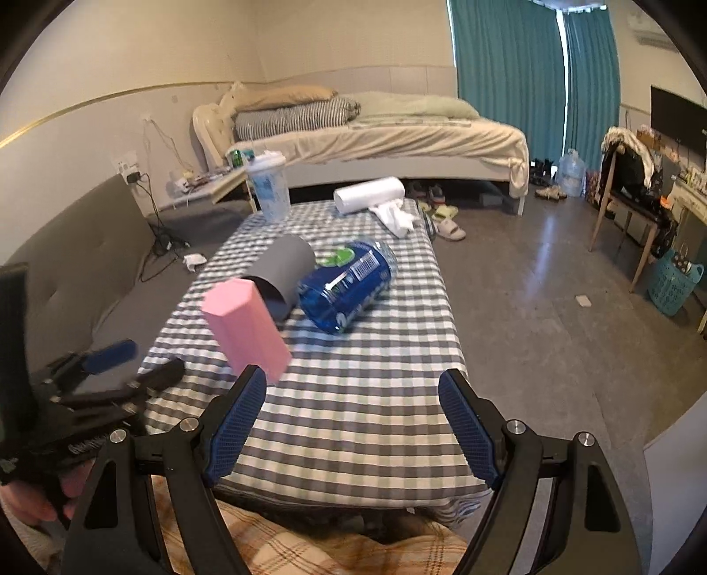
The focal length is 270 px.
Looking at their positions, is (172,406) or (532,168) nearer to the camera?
(172,406)

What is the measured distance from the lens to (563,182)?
1948 mm

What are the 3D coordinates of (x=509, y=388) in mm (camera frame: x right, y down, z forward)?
(486, 284, 717)

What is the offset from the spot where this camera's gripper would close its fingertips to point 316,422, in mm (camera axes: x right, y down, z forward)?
(-34, 72, 89)

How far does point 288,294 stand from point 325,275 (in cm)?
5.4

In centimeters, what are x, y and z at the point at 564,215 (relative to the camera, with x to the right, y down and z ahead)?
(166.6, -64.7, 160.6)

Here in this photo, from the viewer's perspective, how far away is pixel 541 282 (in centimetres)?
105.9

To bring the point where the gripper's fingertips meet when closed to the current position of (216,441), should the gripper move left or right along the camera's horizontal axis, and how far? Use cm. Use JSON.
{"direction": "left", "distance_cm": 4.2}

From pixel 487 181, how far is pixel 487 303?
1471mm

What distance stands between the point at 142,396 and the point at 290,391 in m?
0.149

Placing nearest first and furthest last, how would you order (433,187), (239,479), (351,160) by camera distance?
1. (239,479)
2. (351,160)
3. (433,187)

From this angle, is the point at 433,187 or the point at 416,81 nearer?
the point at 433,187

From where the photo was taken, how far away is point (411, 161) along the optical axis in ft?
4.814

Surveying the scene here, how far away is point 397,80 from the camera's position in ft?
7.373

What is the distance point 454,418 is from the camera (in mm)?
91

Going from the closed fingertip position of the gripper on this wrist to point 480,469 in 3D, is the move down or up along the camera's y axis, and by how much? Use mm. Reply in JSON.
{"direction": "down", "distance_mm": 17}

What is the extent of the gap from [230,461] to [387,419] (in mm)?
168

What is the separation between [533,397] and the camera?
0.672 m

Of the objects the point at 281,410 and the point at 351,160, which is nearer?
the point at 281,410

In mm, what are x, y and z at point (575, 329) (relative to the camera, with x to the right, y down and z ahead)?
(898, 132, 828)

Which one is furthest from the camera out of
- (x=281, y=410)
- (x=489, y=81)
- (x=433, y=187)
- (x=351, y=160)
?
(x=489, y=81)

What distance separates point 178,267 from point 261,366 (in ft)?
2.912

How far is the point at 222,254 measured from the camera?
1.554 ft

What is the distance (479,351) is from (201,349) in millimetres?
833

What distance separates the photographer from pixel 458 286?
1104 millimetres

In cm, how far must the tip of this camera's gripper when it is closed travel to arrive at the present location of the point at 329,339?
16.6

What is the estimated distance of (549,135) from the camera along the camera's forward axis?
2.336 meters
